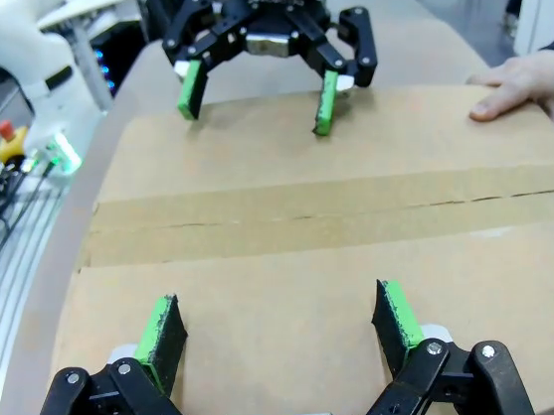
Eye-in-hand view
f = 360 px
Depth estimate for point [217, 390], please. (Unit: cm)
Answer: 12.6 centimeters
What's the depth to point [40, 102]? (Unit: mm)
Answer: 509 millimeters
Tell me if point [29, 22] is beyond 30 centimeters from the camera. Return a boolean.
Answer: true
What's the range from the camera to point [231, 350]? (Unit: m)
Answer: 0.137 meters
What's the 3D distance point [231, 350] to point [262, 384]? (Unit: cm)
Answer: 1.9 centimeters
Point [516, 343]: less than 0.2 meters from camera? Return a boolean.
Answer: true
